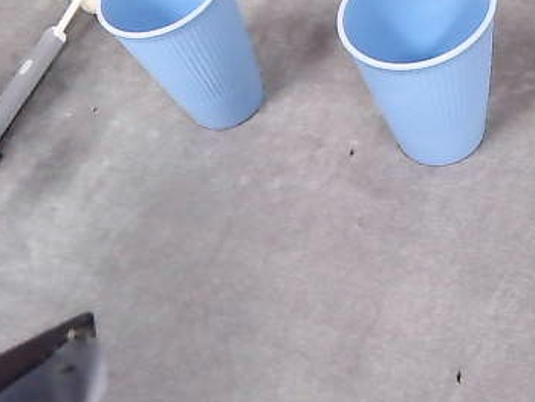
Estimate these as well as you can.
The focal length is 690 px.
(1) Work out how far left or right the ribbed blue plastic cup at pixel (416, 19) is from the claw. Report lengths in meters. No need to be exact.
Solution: 0.04 m right.
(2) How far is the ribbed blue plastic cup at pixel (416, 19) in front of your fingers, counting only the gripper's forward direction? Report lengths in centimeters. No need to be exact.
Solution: 30 cm.
